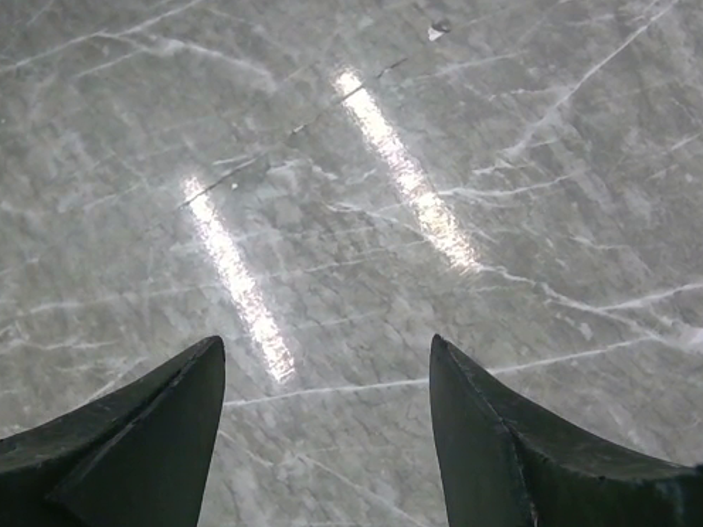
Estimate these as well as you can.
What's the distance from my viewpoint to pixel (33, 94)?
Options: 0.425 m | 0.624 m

0.425 m

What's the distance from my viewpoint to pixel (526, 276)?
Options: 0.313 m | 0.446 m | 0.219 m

0.313 m

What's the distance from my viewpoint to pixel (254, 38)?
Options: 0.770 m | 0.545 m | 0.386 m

0.386 m

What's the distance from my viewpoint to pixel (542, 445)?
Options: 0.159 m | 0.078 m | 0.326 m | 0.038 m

0.078 m

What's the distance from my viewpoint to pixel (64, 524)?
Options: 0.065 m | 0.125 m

0.065 m

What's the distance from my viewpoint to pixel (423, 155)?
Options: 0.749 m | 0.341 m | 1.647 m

0.341 m

